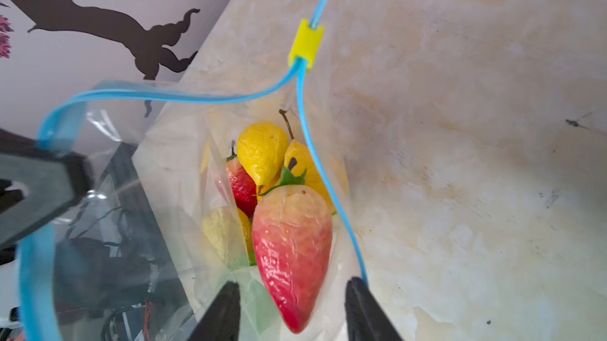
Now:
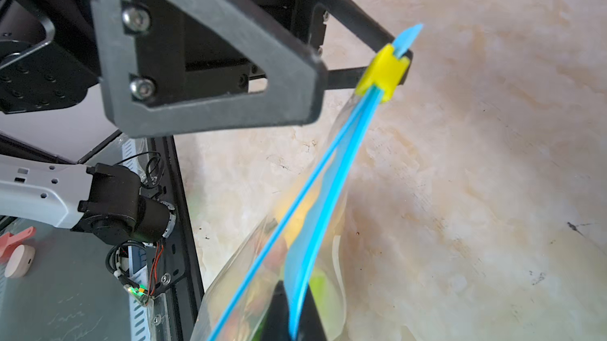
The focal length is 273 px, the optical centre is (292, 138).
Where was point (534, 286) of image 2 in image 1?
[549, 208]
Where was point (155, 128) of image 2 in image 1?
moved
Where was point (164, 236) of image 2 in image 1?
[150, 291]
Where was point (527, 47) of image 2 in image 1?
out of view
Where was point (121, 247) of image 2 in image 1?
[115, 316]
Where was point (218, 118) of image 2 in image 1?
moved
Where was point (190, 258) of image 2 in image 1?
[182, 305]
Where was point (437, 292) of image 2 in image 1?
[442, 255]
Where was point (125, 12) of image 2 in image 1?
moved
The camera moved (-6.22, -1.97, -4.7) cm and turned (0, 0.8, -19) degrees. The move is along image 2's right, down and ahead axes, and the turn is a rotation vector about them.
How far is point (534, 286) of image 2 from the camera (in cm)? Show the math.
In image 1: (549, 208)
Lens distortion: small, but non-square pixels can throw off triangulation
Depth ≈ 25.6 cm
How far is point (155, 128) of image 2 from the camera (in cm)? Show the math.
In image 1: it moved, so can't triangulate
Depth ≈ 9.7 cm
